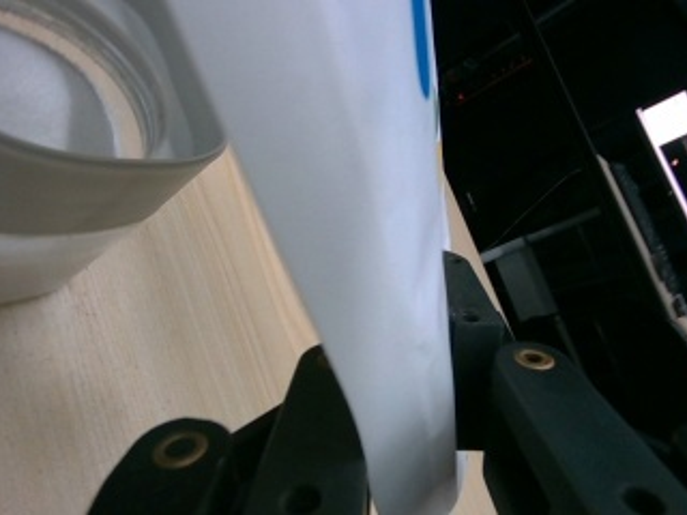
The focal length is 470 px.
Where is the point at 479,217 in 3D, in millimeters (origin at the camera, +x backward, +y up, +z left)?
(-1839, 159, -547)

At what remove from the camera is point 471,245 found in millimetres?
543

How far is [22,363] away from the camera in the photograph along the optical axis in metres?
0.167

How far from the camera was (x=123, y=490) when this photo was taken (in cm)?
5.4

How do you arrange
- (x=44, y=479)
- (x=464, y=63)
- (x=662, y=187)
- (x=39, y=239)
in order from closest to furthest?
(x=39, y=239), (x=44, y=479), (x=662, y=187), (x=464, y=63)

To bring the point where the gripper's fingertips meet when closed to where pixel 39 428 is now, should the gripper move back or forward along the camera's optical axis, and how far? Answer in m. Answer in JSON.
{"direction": "forward", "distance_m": 0.052}

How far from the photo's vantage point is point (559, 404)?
61mm

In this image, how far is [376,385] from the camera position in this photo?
6.1 centimetres

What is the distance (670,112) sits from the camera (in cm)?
147.3

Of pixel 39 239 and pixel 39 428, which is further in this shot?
pixel 39 428

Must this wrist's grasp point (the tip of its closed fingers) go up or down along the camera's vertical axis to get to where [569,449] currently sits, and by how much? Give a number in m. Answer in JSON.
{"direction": "down", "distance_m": 0.016}

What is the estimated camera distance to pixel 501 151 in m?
1.799

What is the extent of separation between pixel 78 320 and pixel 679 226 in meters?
1.779

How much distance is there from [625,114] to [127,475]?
72.60 inches

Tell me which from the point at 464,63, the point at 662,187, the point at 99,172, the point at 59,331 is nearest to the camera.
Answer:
the point at 99,172

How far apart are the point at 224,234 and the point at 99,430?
115 millimetres

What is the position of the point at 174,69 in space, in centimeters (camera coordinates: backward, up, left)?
(-14.6, 5.8, 5.1)

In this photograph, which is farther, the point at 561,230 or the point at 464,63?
the point at 464,63

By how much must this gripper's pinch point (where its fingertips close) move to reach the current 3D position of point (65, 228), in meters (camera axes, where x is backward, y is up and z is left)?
(-0.007, 0.014, 0.083)

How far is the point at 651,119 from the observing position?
1.504m

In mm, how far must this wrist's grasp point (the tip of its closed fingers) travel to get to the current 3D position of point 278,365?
158

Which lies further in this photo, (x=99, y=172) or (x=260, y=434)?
(x=99, y=172)

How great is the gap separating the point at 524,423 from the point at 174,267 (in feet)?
0.651

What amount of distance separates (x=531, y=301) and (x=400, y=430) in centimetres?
167.4

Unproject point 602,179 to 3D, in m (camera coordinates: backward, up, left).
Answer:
(-1.199, 0.208, -0.688)

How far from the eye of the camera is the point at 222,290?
244 mm
